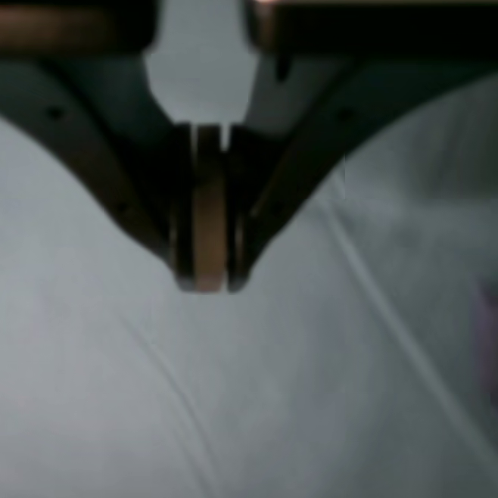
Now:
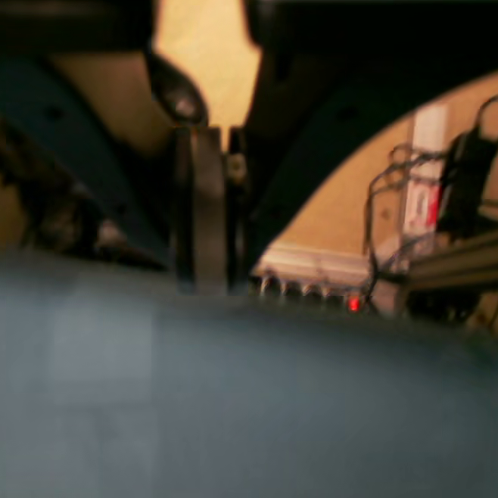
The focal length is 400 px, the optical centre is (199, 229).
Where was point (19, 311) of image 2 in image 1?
out of view
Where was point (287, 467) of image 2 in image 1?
out of view
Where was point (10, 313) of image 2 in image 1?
out of view
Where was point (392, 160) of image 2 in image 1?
out of view
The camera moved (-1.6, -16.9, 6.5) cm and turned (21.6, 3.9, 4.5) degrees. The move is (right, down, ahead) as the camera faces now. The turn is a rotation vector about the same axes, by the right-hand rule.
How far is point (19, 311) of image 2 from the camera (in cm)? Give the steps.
Match in image 1: out of view, so can't triangulate
Depth by eye ≈ 18.7 cm
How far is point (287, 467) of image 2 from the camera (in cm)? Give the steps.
Match in image 1: out of view, so can't triangulate
Depth by eye ≈ 16.1 cm
